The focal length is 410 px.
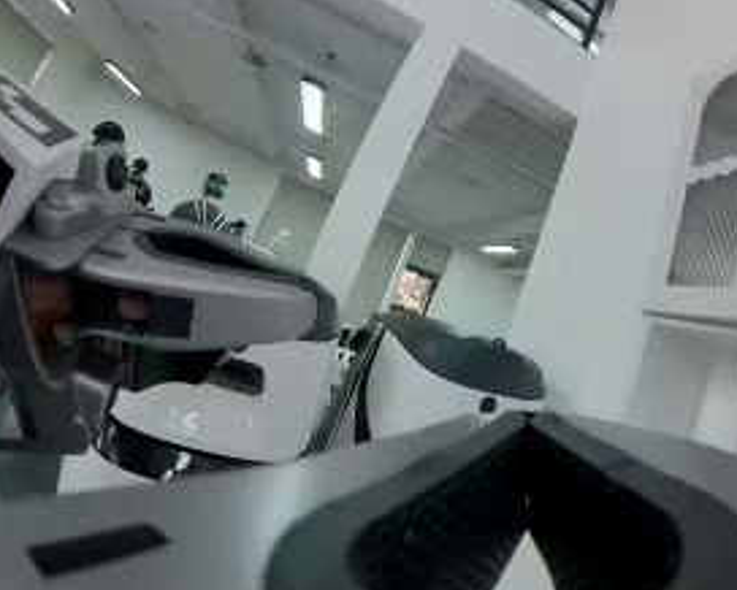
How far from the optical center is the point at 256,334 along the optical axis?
19.2 centimetres

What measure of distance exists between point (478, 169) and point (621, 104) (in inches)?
83.62

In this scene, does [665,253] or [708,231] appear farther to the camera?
[665,253]

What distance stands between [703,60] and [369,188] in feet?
4.80

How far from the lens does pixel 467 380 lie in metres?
1.11

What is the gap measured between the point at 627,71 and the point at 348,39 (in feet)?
6.39

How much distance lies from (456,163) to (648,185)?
2670mm

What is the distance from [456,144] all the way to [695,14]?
7.472 feet

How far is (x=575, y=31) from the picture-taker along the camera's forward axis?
2.04 m

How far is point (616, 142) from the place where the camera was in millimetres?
1389

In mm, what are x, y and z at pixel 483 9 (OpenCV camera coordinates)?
(489, -1462, 1740)

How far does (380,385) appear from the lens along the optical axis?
4.032ft

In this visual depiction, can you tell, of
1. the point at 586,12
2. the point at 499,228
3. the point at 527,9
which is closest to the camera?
the point at 527,9

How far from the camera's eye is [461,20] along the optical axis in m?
1.74

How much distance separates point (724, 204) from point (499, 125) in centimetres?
232.6

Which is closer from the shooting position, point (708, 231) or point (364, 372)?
point (708, 231)

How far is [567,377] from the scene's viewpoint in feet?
4.28

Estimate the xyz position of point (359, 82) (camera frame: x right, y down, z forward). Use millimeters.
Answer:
(-167, -1698, 3170)

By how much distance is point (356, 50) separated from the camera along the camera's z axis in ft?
8.90

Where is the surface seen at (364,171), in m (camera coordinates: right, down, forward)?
(-0.035, -0.529, 1.790)

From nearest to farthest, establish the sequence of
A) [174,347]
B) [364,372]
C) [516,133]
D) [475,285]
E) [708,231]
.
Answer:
[174,347] < [708,231] < [364,372] < [516,133] < [475,285]

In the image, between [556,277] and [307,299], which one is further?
[556,277]

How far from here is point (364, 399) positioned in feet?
4.19
